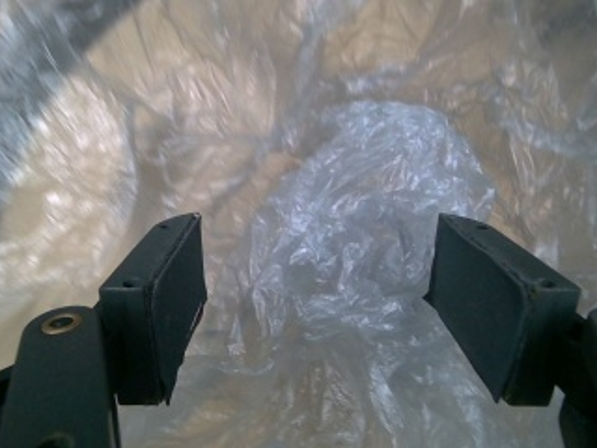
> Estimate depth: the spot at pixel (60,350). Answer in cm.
Approximately 6.0 cm.
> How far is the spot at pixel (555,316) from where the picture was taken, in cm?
Maybe 7.2 cm.
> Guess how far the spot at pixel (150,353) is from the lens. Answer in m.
0.073 m.
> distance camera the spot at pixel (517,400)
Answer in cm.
I'd say 7.7 cm.
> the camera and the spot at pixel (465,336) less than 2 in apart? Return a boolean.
false
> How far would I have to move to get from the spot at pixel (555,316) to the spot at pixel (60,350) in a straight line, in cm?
Straight line: 8.2 cm.
